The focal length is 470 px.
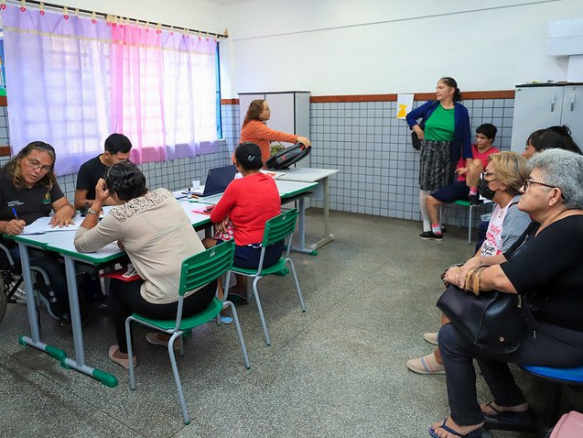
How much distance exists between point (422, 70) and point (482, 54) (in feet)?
2.10

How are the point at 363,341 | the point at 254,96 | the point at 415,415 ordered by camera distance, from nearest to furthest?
1. the point at 415,415
2. the point at 363,341
3. the point at 254,96

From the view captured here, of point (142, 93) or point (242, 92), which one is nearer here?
point (142, 93)

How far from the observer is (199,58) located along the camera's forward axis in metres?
6.17

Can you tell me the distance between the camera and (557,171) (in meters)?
1.75

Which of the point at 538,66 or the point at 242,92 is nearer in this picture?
the point at 538,66

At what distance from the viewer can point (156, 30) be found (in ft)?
18.0

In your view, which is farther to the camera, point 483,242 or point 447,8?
point 447,8

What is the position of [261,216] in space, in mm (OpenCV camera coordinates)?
(-193, -14, 3012)

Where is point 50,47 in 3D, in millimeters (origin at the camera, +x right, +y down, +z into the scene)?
(-2309, -1645, 4495)

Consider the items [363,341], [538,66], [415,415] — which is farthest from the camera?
[538,66]

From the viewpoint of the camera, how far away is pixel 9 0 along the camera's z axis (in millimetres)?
4178

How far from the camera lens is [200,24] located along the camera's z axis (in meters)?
6.19

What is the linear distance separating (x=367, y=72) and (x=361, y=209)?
1688 mm

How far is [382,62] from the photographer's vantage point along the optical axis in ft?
18.1

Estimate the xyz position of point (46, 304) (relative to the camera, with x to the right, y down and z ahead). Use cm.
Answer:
(-152, 53, 291)

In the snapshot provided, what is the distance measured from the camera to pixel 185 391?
2421 millimetres

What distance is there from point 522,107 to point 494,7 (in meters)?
1.19

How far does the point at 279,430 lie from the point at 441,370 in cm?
98

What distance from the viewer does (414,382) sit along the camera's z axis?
250cm

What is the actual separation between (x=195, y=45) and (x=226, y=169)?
2958 millimetres

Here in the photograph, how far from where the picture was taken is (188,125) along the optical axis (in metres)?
6.10

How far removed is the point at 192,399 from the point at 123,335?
1.88 feet
